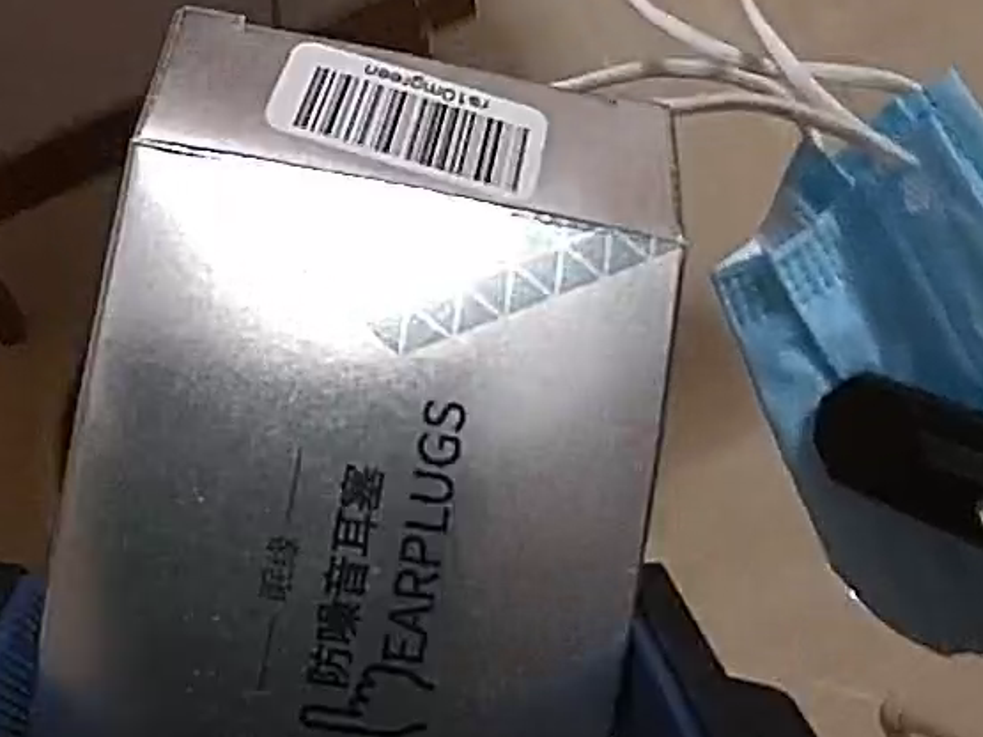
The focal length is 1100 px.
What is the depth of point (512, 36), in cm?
86.8
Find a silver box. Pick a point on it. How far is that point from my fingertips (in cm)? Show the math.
Where the fingertips would meet: pixel (328, 584), depth ≈ 13.1 cm
Silver box: pixel (379, 346), depth ≈ 10.8 cm
Ahead = object depth − fingertip depth = 10.8 − 13.1 = -2.3 cm
Right of the fingertips ≈ 0.5 cm
Down from the fingertips ≈ -3.0 cm
Total distance = √(ahead² + right² + down²) = √((-2.3)² + 0.5² + (-3.0)²) = 3.8 cm
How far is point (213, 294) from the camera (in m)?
0.11
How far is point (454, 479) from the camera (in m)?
0.11
